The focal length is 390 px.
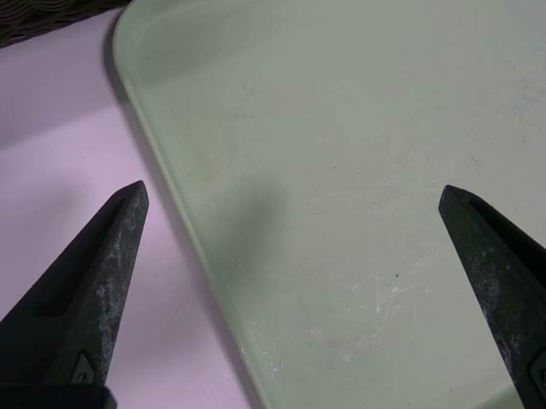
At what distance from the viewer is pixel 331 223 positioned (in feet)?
0.68

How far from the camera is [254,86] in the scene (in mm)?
210

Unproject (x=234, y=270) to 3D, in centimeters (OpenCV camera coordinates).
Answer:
(-1.9, 3.3, 19.5)

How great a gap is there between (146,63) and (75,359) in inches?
6.60

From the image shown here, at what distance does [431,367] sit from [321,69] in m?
0.17

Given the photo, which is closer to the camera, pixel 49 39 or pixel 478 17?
pixel 49 39

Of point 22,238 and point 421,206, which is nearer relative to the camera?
point 22,238

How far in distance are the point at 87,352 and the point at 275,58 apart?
0.585ft

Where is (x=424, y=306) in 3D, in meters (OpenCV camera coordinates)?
(0.080, 0.054, 0.208)

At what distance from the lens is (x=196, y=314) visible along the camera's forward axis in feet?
0.63

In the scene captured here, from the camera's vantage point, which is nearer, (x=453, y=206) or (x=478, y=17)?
(x=453, y=206)

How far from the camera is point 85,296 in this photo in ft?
0.25

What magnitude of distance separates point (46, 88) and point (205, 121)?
0.08 m

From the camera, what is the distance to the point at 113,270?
9.3 cm

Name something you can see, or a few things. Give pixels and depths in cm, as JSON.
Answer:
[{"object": "tray", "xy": [360, 140], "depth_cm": 21.5}]

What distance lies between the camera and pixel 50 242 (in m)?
0.18

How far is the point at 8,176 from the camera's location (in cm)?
18.6

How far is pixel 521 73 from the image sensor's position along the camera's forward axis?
0.24m
